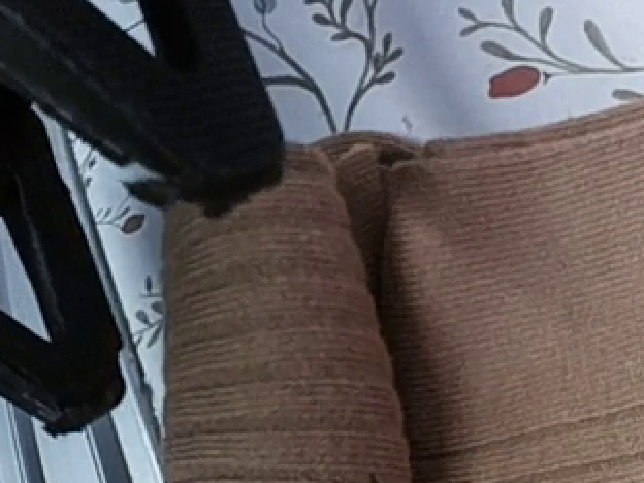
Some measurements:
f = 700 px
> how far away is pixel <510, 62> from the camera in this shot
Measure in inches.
roughly 5.1 inches
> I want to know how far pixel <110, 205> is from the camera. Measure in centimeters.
roughly 19.1 centimeters
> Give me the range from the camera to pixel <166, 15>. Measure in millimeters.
roughly 92 millimeters
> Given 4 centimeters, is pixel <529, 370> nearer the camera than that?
no
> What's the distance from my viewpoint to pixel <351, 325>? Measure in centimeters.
roughly 9.6 centimeters
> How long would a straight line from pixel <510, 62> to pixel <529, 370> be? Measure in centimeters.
roughly 6.2 centimeters
